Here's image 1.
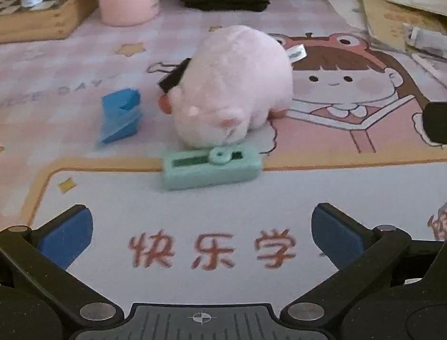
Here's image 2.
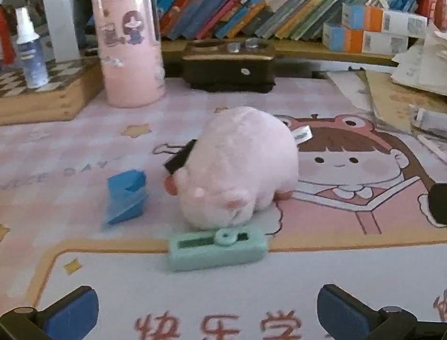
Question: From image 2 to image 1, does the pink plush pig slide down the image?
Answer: No

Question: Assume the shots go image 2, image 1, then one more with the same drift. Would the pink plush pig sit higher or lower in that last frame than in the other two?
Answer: Higher

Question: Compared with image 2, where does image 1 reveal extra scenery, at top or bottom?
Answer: Bottom

